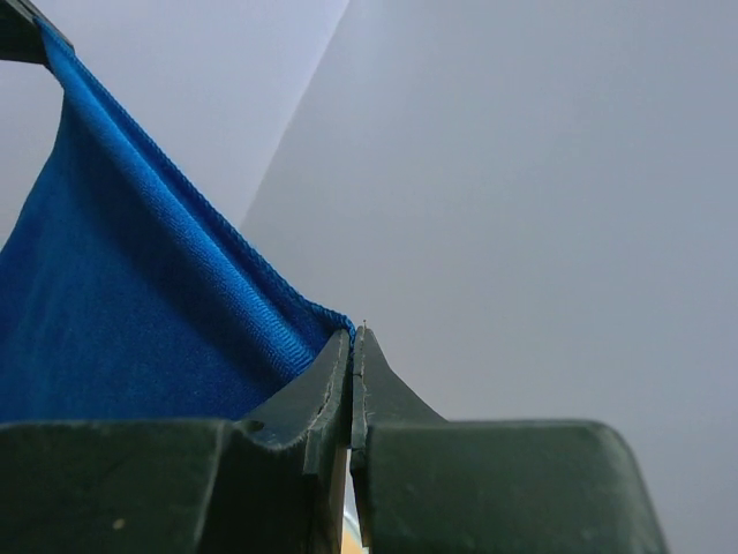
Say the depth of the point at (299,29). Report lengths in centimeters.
About 93.6 cm
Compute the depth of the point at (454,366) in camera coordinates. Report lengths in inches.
About 32.1 in
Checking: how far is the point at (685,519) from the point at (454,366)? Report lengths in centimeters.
About 38.7 cm
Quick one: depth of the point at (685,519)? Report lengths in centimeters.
About 62.3 cm
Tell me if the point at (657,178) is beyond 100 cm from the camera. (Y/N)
N
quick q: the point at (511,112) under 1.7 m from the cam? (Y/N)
Y
